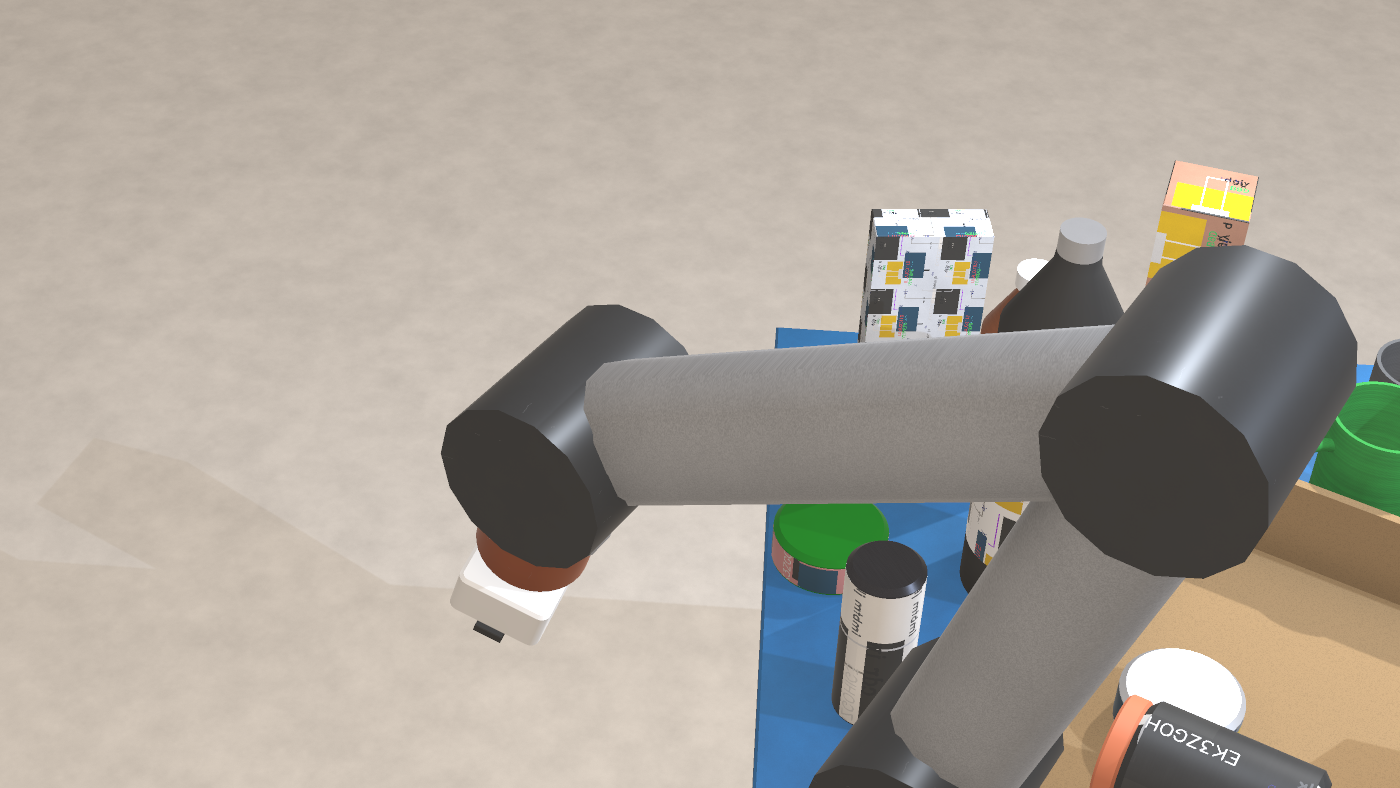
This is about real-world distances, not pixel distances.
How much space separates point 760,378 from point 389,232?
239.8 centimetres

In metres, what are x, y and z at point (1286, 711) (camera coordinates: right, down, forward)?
(0.405, 0.219, 1.419)

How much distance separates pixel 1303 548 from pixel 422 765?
4.229ft

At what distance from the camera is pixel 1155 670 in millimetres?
1397

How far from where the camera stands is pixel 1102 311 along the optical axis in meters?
1.33

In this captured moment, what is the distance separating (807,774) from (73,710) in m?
1.45

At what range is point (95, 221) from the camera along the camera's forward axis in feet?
10.96

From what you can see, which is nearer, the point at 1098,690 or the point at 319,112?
the point at 1098,690

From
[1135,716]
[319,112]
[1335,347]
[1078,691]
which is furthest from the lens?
[319,112]

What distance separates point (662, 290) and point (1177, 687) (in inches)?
76.25

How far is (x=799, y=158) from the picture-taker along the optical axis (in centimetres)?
355.9

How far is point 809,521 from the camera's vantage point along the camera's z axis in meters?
1.50

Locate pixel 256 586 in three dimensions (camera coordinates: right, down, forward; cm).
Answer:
(-58.6, 25.4, 271.3)

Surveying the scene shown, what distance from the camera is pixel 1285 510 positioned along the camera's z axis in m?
1.51

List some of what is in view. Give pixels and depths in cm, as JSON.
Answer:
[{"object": "box", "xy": [925, 273], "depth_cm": 158.8}]

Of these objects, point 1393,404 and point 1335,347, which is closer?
point 1335,347

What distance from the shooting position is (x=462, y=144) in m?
3.56

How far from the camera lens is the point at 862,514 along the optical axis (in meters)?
1.51
